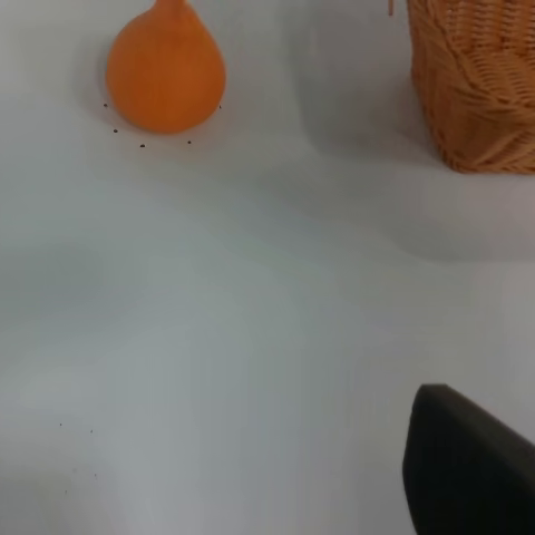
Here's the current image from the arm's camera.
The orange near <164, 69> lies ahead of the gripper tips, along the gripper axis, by 35.4 cm.
